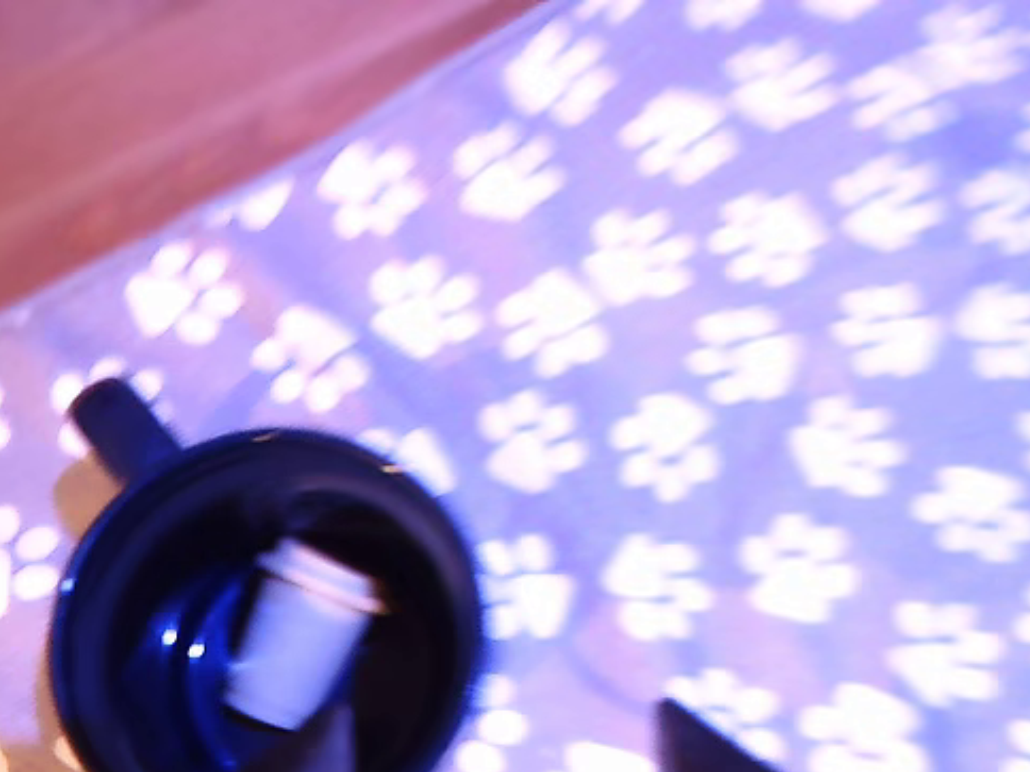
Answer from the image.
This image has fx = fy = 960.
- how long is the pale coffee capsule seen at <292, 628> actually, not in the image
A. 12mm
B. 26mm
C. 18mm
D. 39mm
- D.
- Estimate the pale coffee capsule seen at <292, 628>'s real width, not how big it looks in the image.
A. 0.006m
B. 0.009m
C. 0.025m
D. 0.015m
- C.
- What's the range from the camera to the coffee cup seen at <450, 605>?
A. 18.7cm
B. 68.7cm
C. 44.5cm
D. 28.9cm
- A.
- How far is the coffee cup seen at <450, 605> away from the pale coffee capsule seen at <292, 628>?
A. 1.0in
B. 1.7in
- B.
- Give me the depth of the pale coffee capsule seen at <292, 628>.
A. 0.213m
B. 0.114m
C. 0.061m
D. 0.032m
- A.
